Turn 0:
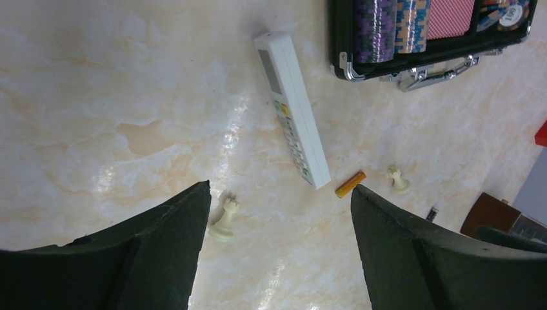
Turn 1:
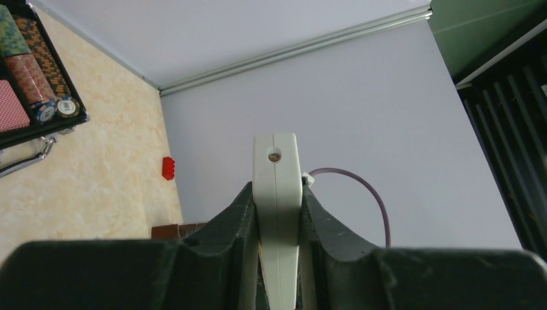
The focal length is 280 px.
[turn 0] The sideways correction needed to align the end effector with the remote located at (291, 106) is 0.011 m to the right.
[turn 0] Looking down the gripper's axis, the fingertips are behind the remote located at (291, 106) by 0.097 m.
